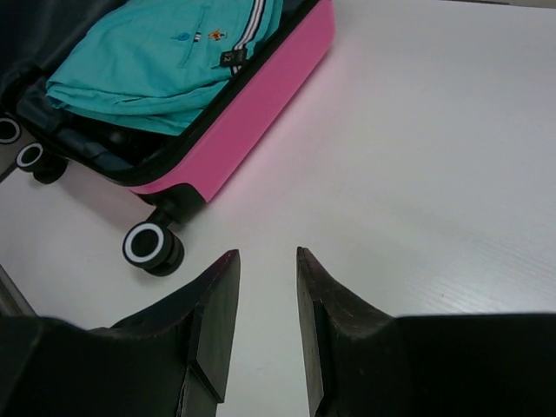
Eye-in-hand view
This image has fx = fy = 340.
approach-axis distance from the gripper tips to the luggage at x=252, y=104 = 11.0 inches
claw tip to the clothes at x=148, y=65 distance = 16.0 inches
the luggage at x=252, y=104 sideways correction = left 1.0 inches
